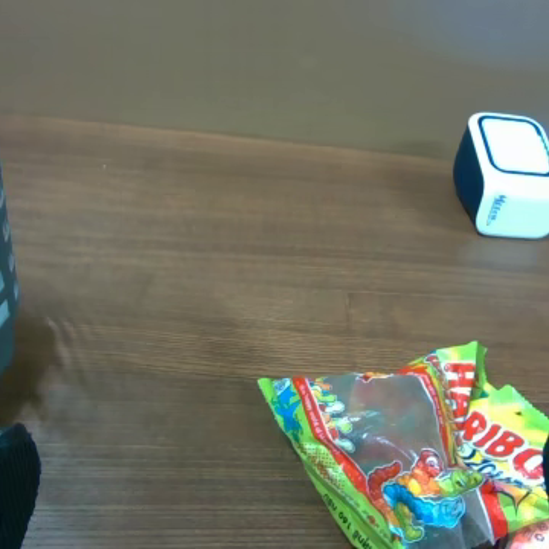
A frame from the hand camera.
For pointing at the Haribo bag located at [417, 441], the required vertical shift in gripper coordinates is down.
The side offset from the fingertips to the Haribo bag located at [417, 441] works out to 6.7 cm to the right.
